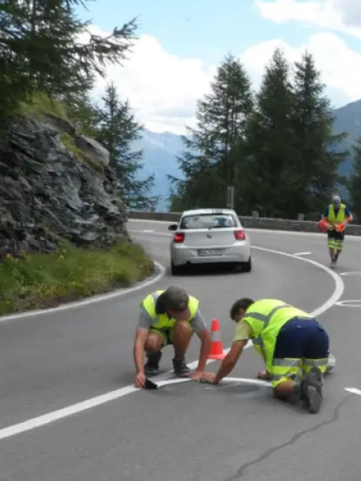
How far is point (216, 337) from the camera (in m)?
7.98
